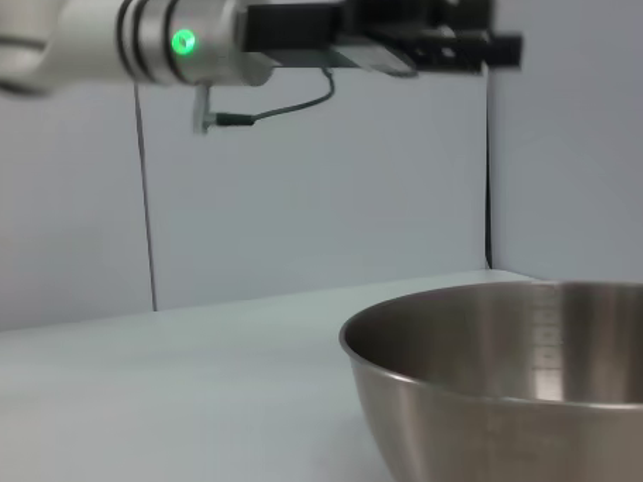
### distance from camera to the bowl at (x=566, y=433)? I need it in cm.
36.9 centimeters

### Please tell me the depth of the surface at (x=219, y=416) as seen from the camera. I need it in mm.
630 millimeters

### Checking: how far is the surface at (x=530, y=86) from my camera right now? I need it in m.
0.962 meters

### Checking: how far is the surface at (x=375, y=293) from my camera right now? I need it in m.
0.972 meters

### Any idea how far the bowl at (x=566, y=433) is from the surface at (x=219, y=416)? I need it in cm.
32.1 centimeters

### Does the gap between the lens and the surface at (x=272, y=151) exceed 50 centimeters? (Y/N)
Y

